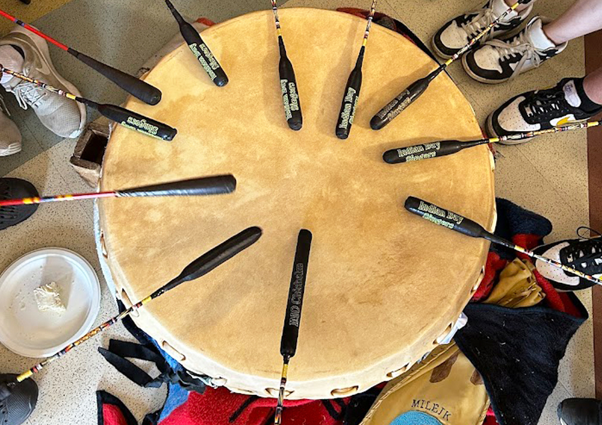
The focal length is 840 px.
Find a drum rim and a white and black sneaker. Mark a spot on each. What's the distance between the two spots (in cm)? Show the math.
Drum rim: pixel (262, 380), depth ≈ 144.9 cm
White and black sneaker: pixel (511, 53), depth ≈ 227.4 cm
Gap across the image ≈ 96.5 cm
Depth gap = 227.4 - 144.9 = 82.5 cm
Distance = √(gap across the image² + depth gap²) = √(96.5² + 82.5²) = 127.0 cm
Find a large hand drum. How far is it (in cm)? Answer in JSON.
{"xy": [292, 192], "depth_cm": 154.5}
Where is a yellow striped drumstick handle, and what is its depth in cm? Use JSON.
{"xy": [80, 341], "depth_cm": 144.4}
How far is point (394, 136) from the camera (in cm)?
158.4
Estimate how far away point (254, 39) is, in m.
1.617
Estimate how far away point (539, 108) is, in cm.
218.3
